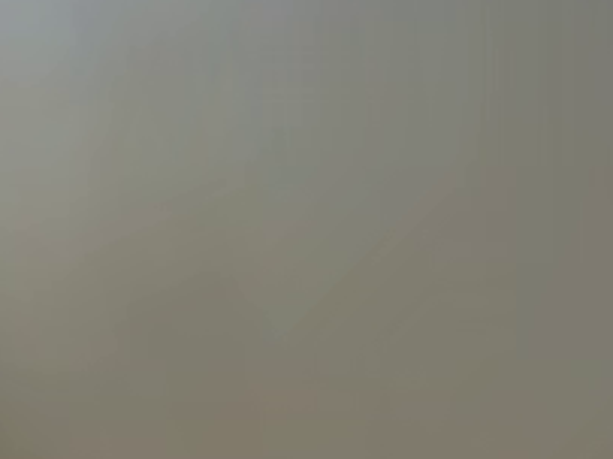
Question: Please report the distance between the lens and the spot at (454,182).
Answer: ~71 cm

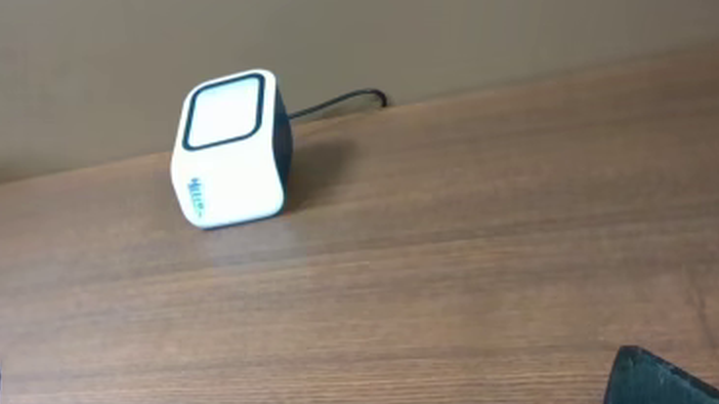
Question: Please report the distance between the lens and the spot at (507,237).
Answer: ~42 cm

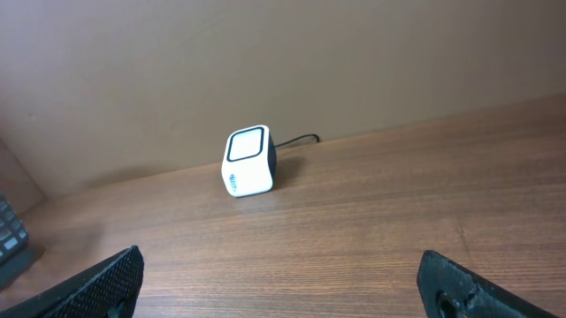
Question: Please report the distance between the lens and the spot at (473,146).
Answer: ~44 cm

